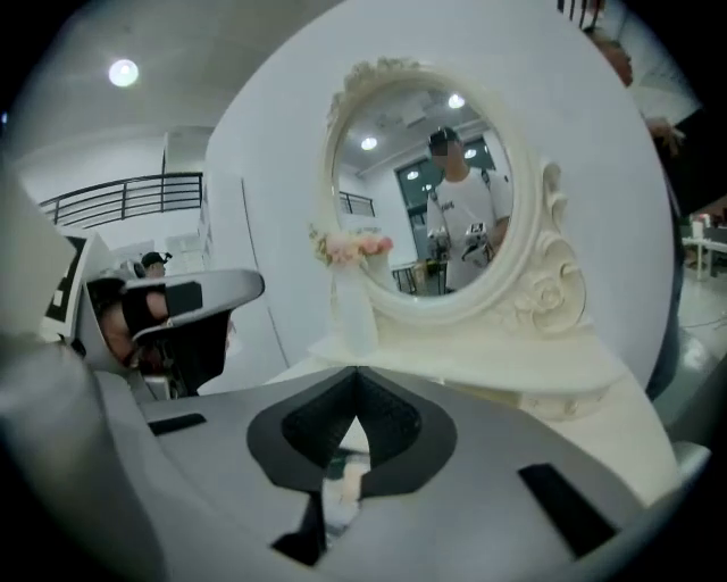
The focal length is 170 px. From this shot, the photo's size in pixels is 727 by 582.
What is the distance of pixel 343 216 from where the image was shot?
50.0 cm

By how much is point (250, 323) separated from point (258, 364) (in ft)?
0.919

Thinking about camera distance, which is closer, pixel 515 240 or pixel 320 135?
pixel 515 240

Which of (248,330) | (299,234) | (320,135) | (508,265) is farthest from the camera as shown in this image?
(248,330)

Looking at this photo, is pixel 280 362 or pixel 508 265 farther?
pixel 280 362

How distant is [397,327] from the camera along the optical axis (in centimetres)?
44.3

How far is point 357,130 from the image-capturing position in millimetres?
389

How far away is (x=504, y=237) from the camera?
272 millimetres

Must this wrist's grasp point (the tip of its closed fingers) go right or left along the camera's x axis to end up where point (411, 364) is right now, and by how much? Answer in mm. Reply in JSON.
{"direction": "right", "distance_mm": 109}

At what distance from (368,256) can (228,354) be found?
40.48 inches

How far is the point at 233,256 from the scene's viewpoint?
0.894 m

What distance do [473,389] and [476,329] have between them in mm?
129

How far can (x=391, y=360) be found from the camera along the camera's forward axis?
0.364 metres

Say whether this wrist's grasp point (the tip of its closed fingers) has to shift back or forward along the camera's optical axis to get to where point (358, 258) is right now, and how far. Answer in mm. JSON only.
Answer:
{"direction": "forward", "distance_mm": 295}

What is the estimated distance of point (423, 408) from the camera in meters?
0.059

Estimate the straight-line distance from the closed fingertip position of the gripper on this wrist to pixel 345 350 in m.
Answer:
0.375

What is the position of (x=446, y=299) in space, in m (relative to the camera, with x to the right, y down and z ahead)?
(0.187, 0.030, 0.359)

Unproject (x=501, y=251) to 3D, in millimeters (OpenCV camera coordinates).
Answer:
(263, -65, 271)

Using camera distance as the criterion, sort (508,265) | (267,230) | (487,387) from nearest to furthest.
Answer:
(487,387) < (508,265) < (267,230)

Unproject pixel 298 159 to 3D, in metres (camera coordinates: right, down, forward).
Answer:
(-0.234, -0.458, 0.516)

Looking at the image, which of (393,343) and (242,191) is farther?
(242,191)

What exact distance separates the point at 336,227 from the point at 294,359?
0.901 meters

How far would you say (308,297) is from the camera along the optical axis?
2.256 ft

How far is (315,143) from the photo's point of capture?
1.456 ft

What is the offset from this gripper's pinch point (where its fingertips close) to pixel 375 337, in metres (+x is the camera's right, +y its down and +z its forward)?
(0.038, 0.075, 0.312)

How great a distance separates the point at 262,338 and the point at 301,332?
0.403 m

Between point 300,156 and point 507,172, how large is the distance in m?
0.617
